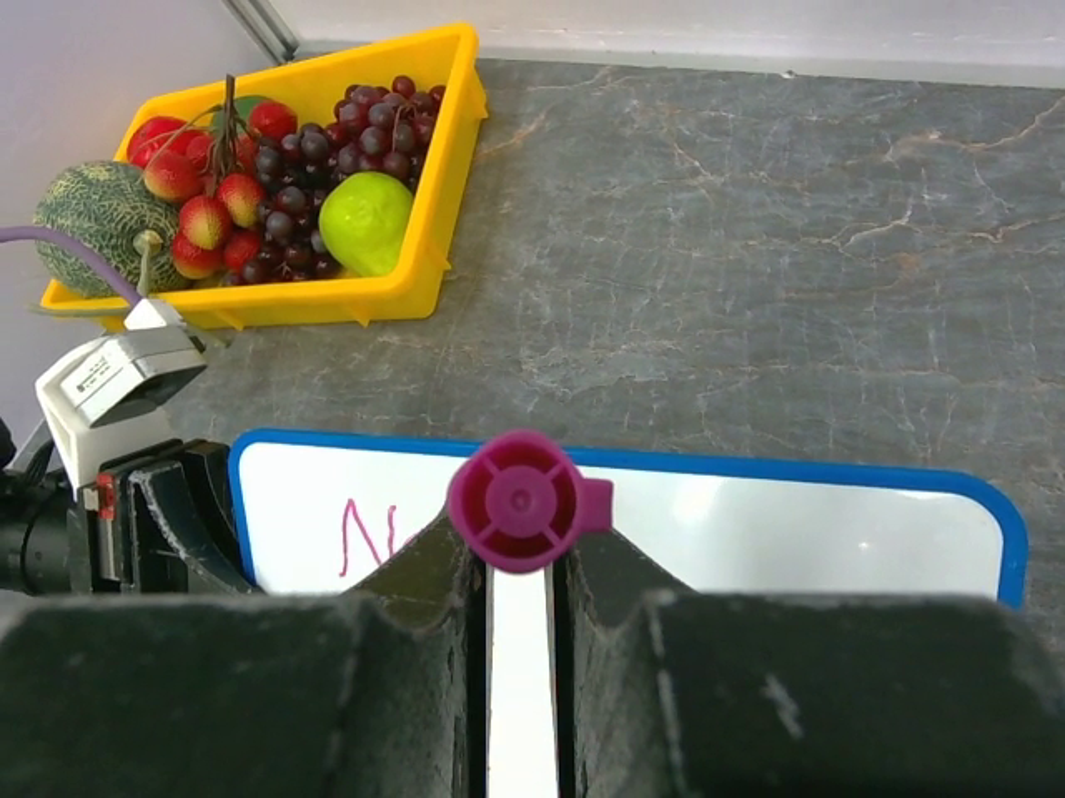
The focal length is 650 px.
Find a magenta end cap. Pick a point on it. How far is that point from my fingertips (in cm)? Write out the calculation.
Where the fingertips would meet: at (519, 479), depth: about 14.9 cm
Magenta end cap: at (523, 502), depth: about 8.5 cm
Forward = object depth - fingertip depth = 8.5 - 14.9 = -6.4 cm
Right of the fingertips: about 0.1 cm
Down from the fingertips: about -0.5 cm
Distance = sqrt(forward^2 + right^2 + down^2) = sqrt((-6.4)^2 + 0.1^2 + (-0.5)^2) = 6.4 cm
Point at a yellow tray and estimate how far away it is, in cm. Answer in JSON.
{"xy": [435, 57], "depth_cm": 52.6}
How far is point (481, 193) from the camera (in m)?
0.508
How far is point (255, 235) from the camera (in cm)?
52.4
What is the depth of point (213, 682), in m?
0.032
